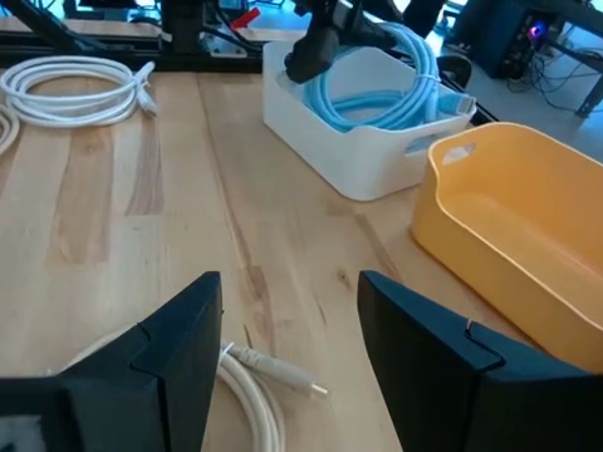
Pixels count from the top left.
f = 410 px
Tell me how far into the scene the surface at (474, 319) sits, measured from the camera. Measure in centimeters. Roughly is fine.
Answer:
Looking through the camera, the surface at (474, 319) is about 31 centimeters away.
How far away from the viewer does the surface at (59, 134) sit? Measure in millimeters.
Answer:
The surface at (59, 134) is at a depth of 381 millimeters.
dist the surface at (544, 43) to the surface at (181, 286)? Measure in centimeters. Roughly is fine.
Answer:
The direct distance between the surface at (544, 43) and the surface at (181, 286) works out to 396 centimeters.
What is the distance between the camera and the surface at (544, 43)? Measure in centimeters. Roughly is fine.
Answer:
The camera sees the surface at (544, 43) at a depth of 338 centimeters.
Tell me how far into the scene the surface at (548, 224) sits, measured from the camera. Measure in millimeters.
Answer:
From where the picture was taken, the surface at (548, 224) is about 391 millimeters away.
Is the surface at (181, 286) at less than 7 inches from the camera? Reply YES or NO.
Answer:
NO
